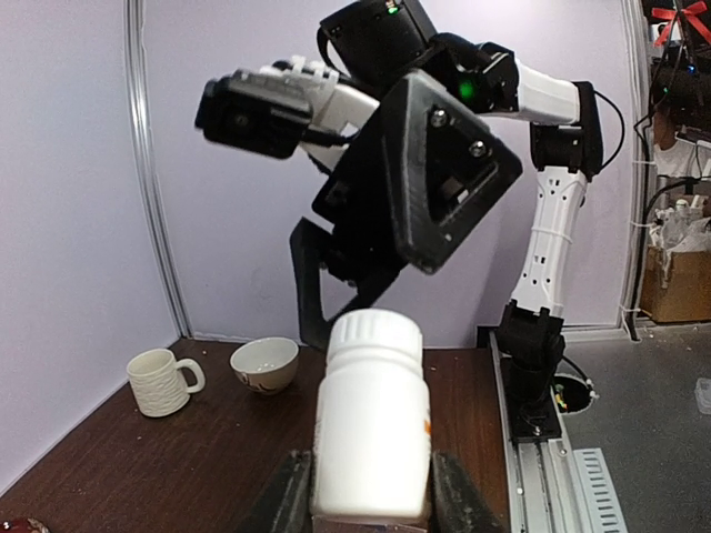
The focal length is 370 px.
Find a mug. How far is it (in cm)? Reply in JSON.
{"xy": [161, 391], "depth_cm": 53.2}
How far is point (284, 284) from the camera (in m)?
0.785
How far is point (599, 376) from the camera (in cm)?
51.4
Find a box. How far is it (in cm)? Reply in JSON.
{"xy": [678, 293], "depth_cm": 57.9}
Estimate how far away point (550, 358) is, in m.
0.428
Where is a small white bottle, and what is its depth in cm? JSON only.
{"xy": [371, 441], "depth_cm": 8.3}
